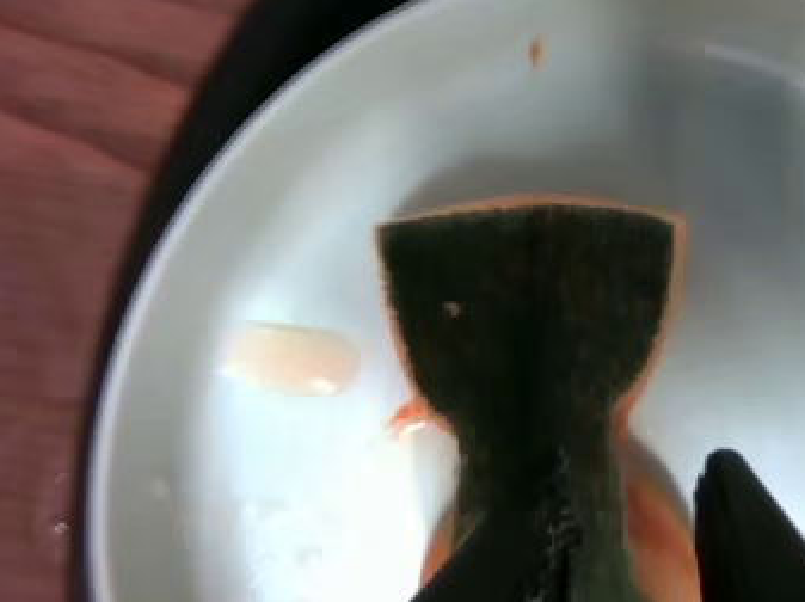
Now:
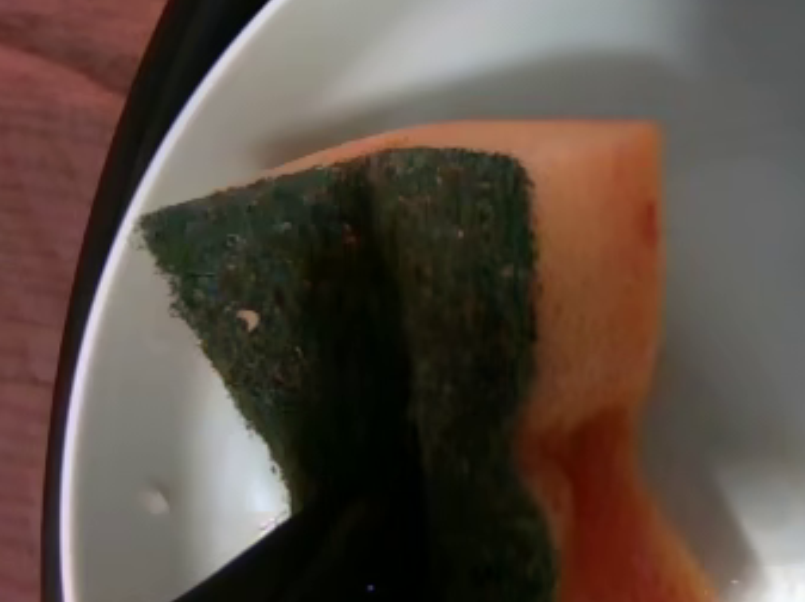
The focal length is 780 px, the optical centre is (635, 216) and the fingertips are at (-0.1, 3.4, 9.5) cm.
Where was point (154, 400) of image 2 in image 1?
[162, 405]
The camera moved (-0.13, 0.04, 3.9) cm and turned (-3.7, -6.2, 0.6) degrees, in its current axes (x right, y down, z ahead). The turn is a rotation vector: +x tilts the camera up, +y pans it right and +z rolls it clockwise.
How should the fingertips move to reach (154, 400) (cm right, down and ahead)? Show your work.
Match in image 1: (162, 405)
Lens distortion: small
With the camera's turn undone = (162, 405) rotated by (3.7, 6.2, -0.6) degrees = (278, 348)
Disparity in x = 278 − 154 = 124 px
Pixels from centre = 278 − 635 = -357 px
Depth = (focal length × move right − pixels from centre × move ahead) / disparity = (780 × (-0.13) − (-357) × 3.9) / 124 = (-101.4 − (-1392.3)) / 124 = 1290.9 / 124 = 10.4 cm
Right of the camera = (x − centre x) × depth / focal length = (154 − 635) × 10.4 / 780 = -6.4 cm
Down from the camera = (y − centre y) × depth / focal length = (400 − 216) × 10.4 / 780 = 2.5 cm
Offset = (right, down, depth) − fingertips = (-6.4, 2.5, 10.4) − (-0.1, 3.4, 9.5) = (-6.3, -0.9, 0.9) cm
Between the fingers? no
